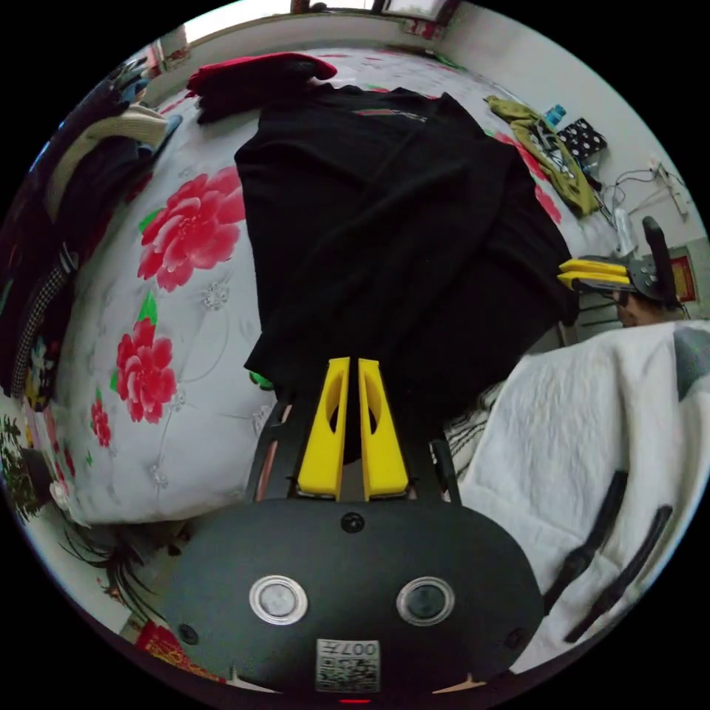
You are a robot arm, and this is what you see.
Query: Range to point (291, 265)?
A. 543mm
B. 345mm
C. 139mm
D. 219mm
Result: D
Query: Based on this photo, what's the distance between point (369, 265) and point (286, 337)?
A. 44mm
B. 124mm
C. 74mm
Result: B
Query: How far is point (464, 276) located from point (257, 285)?
A. 755mm
B. 527mm
C. 258mm
D. 369mm
Result: C
Query: Is the separation between point (286, 337) and the camera under 90mm?
A. Yes
B. No
Result: B
Query: How far apart, point to point, are point (467, 271) and point (291, 265)?
A. 402mm
B. 222mm
Result: B
